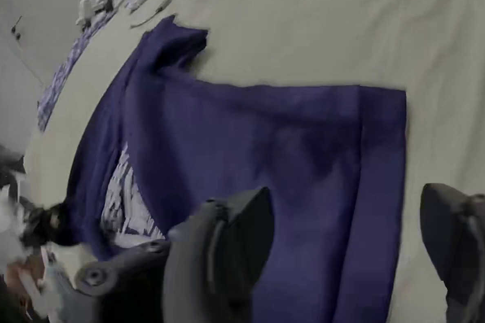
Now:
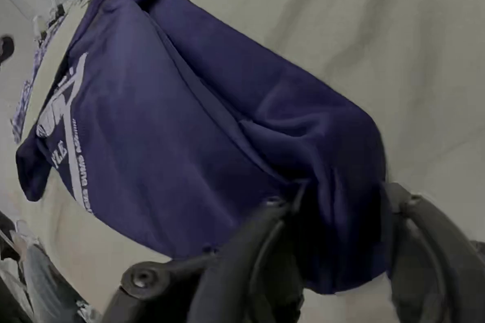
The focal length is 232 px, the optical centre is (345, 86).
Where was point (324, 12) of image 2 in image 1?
hidden
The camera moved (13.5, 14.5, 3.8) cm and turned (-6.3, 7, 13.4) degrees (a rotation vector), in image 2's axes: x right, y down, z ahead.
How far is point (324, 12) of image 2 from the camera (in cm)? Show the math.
Match in image 1: hidden, so can't triangulate
Depth ≈ 17.1 cm
